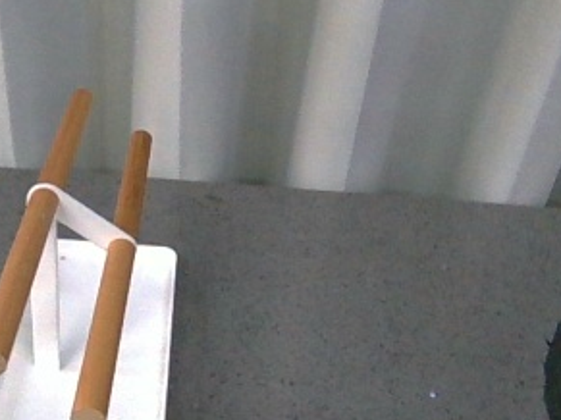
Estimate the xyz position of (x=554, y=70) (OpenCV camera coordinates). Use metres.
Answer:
(0.211, -0.110, 0.641)

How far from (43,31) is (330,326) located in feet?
1.065

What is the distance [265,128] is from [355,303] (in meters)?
0.195

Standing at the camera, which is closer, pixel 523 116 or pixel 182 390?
pixel 182 390

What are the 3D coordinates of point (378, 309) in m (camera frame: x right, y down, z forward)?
(0.067, 0.070, 0.567)

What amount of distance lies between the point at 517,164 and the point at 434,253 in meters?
0.121

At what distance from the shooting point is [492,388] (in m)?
0.517

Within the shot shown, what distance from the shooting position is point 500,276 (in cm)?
62.9

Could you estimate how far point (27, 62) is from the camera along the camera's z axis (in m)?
0.607

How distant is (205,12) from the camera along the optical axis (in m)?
0.591

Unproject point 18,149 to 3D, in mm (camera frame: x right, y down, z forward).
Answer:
(-228, -53, 646)

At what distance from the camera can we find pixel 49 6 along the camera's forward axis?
1.957 feet

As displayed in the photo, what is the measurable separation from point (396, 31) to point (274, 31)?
0.096 meters

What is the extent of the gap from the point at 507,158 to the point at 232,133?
23.8cm

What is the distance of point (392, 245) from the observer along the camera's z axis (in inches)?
25.29

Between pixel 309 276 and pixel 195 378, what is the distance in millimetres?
141

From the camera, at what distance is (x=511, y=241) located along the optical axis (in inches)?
26.66

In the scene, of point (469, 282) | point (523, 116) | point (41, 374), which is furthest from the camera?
point (523, 116)

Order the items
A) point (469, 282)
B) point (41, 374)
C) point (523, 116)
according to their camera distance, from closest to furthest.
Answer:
point (41, 374), point (469, 282), point (523, 116)

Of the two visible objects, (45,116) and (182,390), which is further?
(45,116)

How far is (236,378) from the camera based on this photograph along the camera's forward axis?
48.7 cm

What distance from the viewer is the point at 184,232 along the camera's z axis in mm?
616

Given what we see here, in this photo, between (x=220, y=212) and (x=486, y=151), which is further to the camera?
(x=486, y=151)
